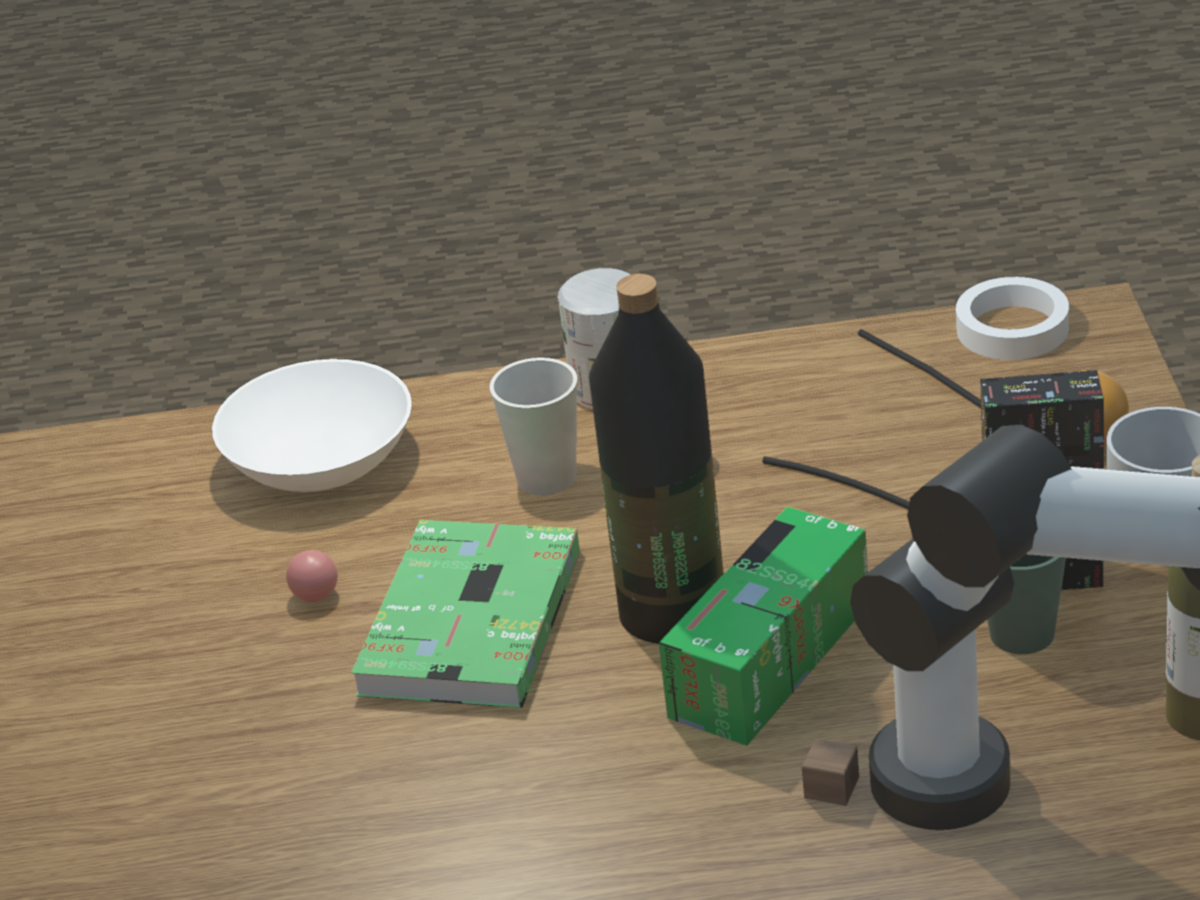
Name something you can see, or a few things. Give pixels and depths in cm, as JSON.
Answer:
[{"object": "block", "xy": [830, 772], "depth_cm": 201.6}, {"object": "cup", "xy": [539, 422], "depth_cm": 233.3}]

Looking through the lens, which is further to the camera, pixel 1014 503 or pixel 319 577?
pixel 319 577

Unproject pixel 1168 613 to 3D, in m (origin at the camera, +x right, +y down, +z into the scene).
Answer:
(0.414, 0.119, 2.014)

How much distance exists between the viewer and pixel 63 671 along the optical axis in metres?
2.257

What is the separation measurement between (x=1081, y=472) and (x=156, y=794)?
0.762 m

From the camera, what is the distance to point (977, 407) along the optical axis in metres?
2.428

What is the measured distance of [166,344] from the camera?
4364 millimetres

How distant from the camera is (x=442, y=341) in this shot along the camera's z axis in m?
4.288

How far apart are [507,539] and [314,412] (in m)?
0.293

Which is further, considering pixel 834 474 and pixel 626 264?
pixel 626 264

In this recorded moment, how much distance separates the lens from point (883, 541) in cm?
228.6

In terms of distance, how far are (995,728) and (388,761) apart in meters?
0.464

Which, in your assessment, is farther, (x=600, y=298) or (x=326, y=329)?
(x=326, y=329)

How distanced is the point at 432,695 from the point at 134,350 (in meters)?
2.292

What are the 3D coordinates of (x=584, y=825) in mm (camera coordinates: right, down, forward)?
(-11, 277, 2044)

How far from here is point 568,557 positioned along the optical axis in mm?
2278

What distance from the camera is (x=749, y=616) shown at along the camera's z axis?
210.3 cm

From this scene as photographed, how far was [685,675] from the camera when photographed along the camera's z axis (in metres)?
2.091
